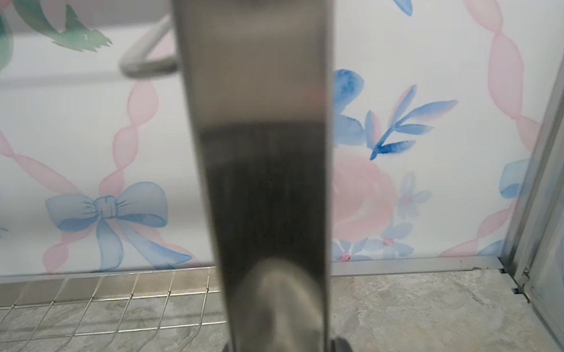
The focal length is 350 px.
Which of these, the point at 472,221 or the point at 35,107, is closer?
the point at 35,107

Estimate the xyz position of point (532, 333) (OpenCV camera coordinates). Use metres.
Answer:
(0.249, 0.146, 0.352)

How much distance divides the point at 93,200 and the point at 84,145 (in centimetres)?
6.7

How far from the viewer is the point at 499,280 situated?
1.331 feet

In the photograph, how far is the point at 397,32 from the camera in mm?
335

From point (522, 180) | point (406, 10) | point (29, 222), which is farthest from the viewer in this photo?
point (29, 222)

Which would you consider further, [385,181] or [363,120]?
[385,181]

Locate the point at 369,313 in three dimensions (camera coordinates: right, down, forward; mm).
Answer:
(94, 137, 380)

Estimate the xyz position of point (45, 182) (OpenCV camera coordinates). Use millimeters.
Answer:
(-272, 6, 415)

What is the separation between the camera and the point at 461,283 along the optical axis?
1.328ft

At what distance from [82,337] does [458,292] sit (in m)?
0.403

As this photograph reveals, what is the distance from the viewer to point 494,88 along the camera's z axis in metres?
0.358

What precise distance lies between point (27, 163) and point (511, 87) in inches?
20.87

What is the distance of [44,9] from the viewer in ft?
1.068

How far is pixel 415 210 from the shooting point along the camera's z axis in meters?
0.434

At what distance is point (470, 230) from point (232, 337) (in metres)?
0.459

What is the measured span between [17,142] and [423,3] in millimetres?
442

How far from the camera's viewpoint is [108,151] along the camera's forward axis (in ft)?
1.300

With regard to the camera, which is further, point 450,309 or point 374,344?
point 450,309

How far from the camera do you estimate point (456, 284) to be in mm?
404

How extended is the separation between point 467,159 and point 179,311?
35.8 centimetres

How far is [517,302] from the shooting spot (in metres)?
0.381

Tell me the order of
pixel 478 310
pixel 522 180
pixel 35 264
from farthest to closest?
pixel 35 264
pixel 522 180
pixel 478 310
